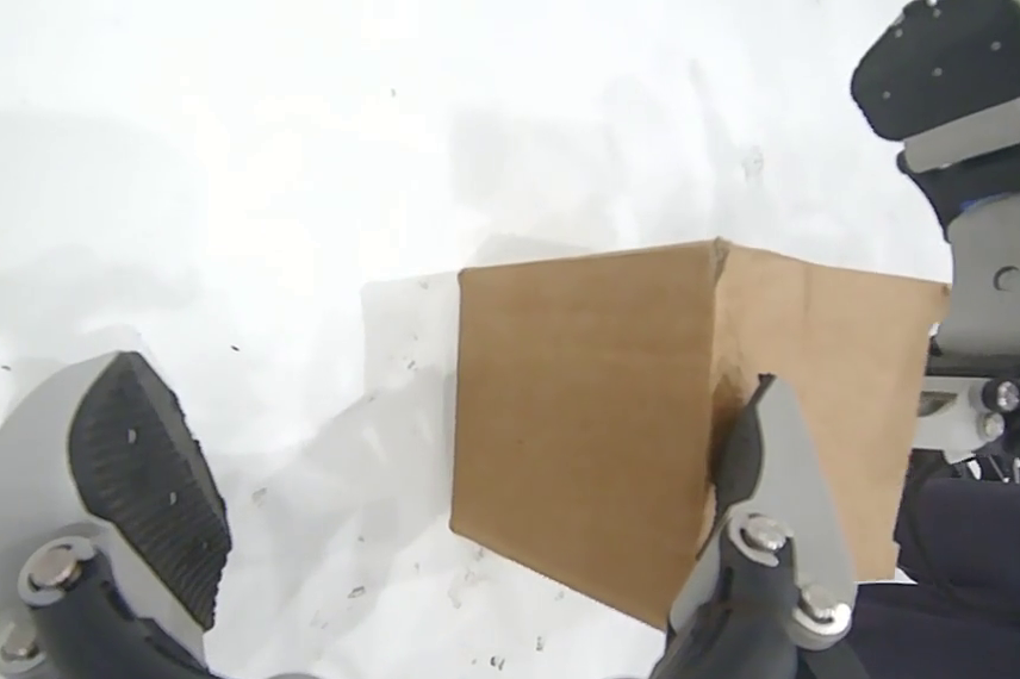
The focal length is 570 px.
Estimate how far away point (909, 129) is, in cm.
18.7
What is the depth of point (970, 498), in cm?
84.9
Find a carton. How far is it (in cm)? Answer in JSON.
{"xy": [583, 430], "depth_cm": 13.4}
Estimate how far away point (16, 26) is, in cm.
10.2
